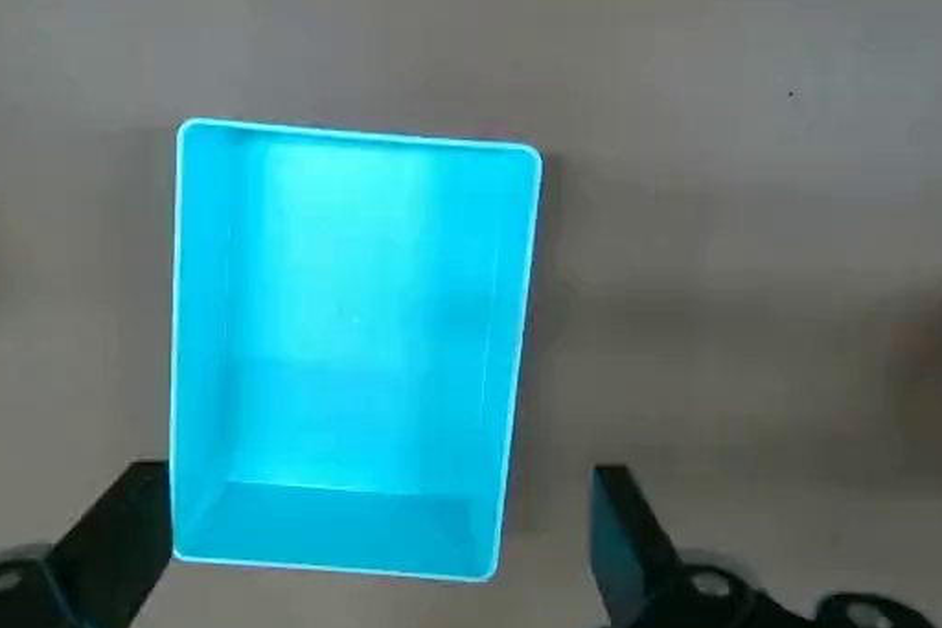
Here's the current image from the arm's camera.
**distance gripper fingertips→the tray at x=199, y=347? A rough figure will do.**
About 414 millimetres

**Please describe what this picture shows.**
An empty, bright blue rectangular container rests on a plain greyish-brown surface, with the dark jaws of a gripper visible along the bottom edge.

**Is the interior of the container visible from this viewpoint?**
Yes, it is visible.

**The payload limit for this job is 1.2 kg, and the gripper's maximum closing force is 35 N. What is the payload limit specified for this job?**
1.2 kg

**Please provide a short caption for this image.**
Empty blue container near gripper jaws

